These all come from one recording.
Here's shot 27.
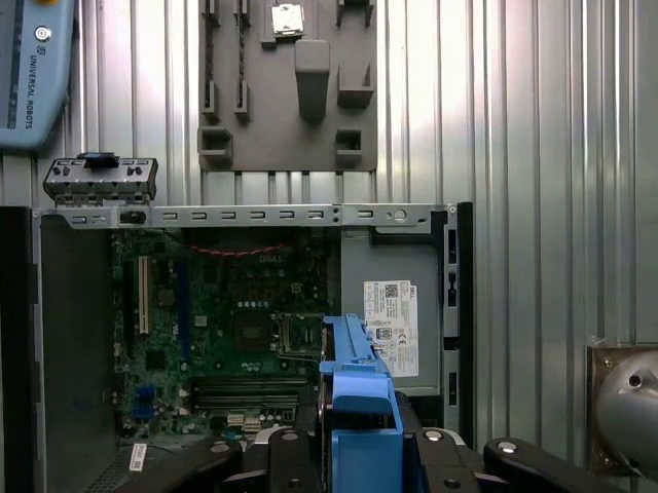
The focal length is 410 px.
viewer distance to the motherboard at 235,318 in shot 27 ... 46.1cm
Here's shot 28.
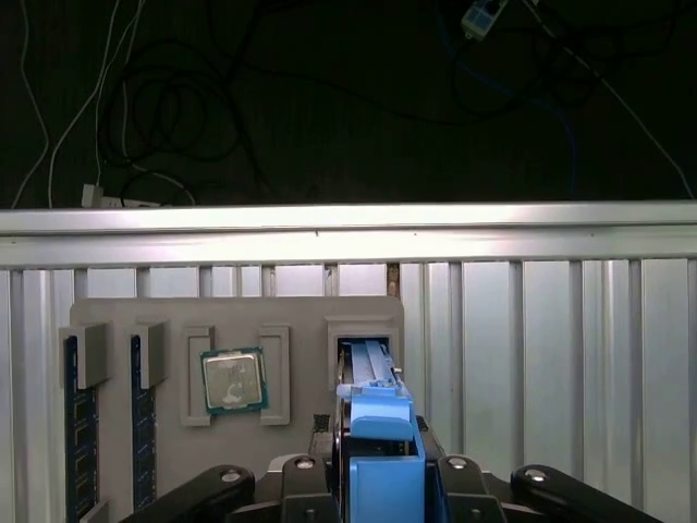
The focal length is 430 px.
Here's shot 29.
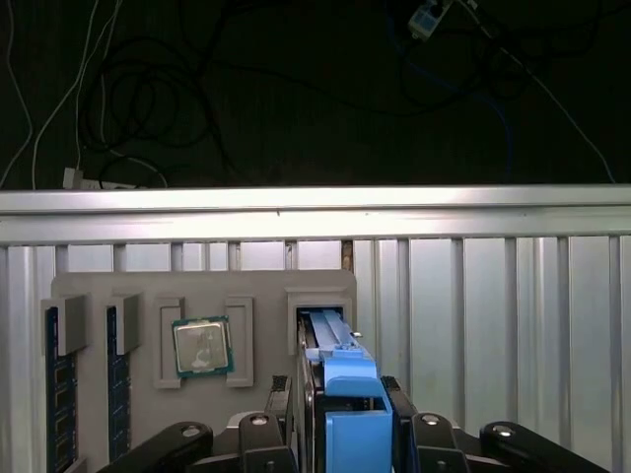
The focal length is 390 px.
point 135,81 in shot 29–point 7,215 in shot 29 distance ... 98.0cm
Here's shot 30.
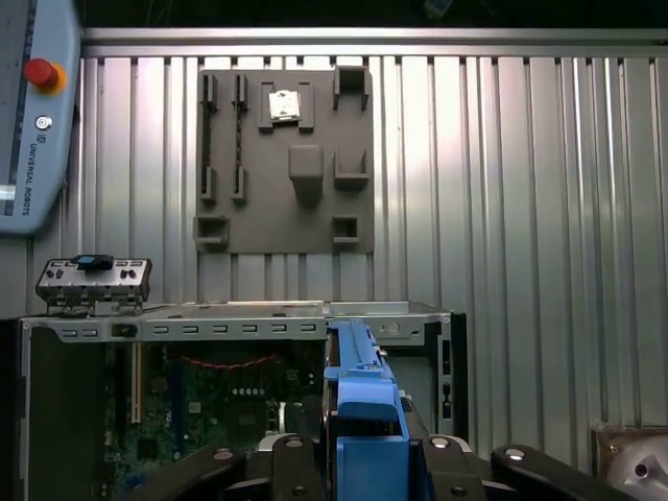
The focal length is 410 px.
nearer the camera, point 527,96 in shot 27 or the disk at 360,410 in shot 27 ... the disk at 360,410 in shot 27
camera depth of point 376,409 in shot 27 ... 12.5cm
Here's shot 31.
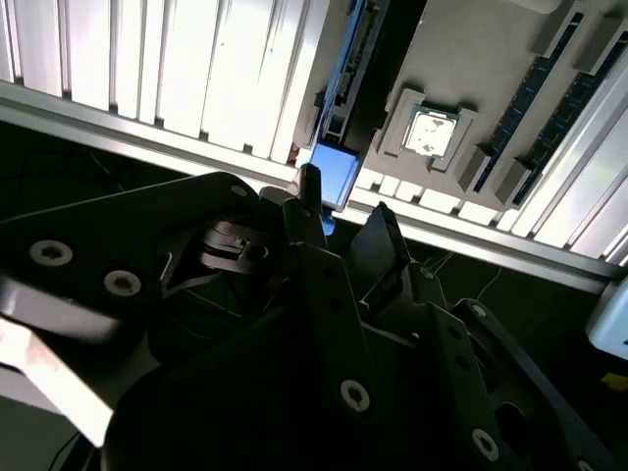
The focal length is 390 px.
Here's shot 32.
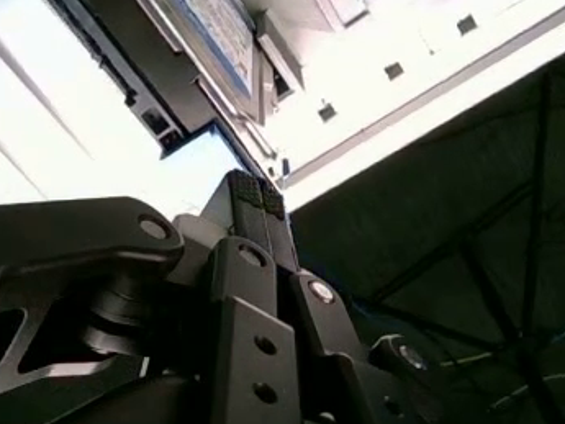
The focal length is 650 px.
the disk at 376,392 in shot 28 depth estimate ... 13.9cm
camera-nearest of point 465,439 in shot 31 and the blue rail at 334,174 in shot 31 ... point 465,439 in shot 31
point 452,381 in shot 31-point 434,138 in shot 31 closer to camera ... point 452,381 in shot 31
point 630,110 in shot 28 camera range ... 112.3cm
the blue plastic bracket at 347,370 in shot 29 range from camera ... 12.8cm
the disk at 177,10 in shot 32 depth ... 20.1cm
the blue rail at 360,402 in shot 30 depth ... 12.5cm
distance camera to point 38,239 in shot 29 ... 26.7cm
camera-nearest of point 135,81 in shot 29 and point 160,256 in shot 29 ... point 160,256 in shot 29
